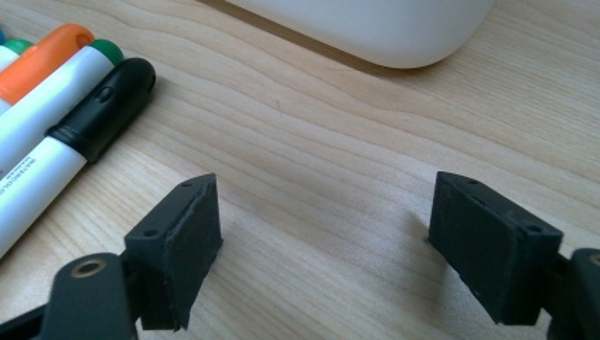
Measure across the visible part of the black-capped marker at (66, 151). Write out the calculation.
Actual size ≈ 1.7 cm
Edges: (46, 131), (81, 166)
Apparent size = sqrt((81 - 46)^2 + (166 - 131)^2) = 49 px
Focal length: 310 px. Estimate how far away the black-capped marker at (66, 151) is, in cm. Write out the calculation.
Distance = focal length * actual size / apparent size = 310 * 1.7 / 49 = 10.8 cm
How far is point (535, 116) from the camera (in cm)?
12.9
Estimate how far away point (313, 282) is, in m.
0.096
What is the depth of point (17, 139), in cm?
11.1
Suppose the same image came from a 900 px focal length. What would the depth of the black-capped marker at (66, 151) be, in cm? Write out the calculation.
Distance = focal length * actual size / apparent size = 900 * 1.7 / 49 = 31.2 cm
